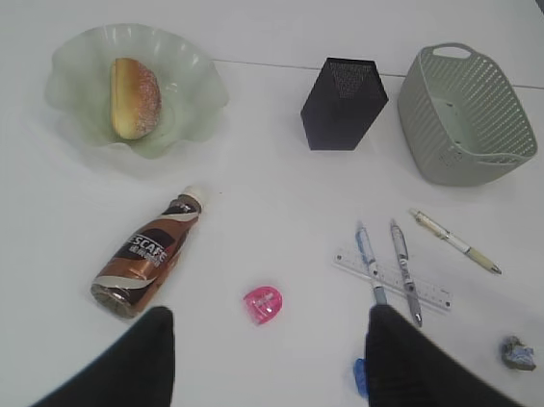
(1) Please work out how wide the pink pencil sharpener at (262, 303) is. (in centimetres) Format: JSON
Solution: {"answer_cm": 4.2}
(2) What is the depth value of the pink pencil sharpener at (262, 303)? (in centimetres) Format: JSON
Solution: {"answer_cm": 53.0}
